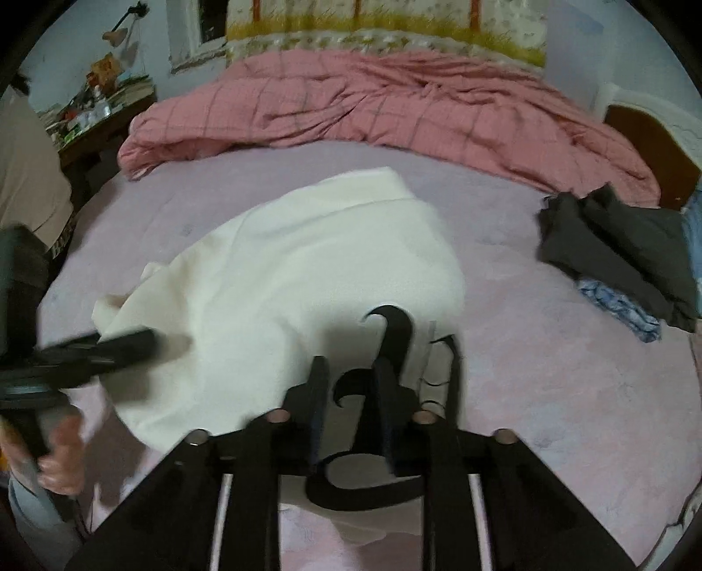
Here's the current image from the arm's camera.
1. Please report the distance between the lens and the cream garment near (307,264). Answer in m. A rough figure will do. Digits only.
0.15
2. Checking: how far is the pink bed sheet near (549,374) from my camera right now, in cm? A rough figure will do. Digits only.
22
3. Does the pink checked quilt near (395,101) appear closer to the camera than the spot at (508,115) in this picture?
No.
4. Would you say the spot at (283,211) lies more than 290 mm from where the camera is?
No.
